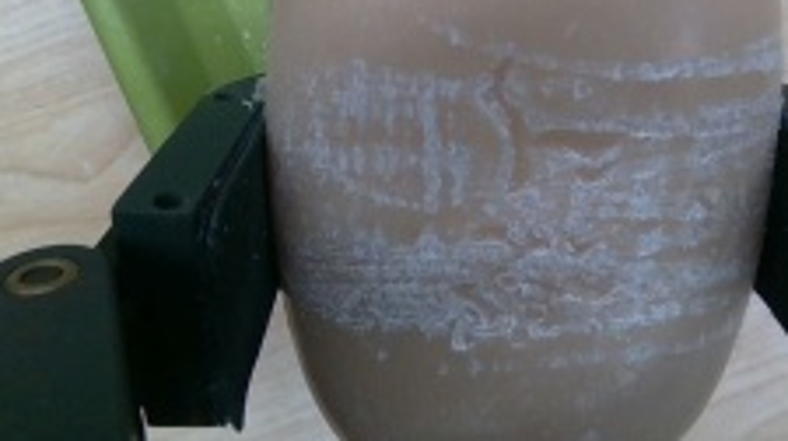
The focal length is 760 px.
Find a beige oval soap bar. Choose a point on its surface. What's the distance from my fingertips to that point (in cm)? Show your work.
Where the fingertips would meet: at (502, 133), depth ≈ 11.2 cm
Beige oval soap bar: at (523, 78), depth ≈ 6.3 cm
Ahead = object depth − fingertip depth = 6.3 − 11.2 = -4.9 cm
Right of the fingertips ≈ -0.2 cm
Down from the fingertips ≈ -0.5 cm
Total distance = √(ahead² + right² + down²) = √((-4.9)² + (-0.2)² + (-0.5)²) = 4.9 cm
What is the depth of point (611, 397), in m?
0.07
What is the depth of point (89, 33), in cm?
16.7
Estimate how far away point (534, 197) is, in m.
0.07
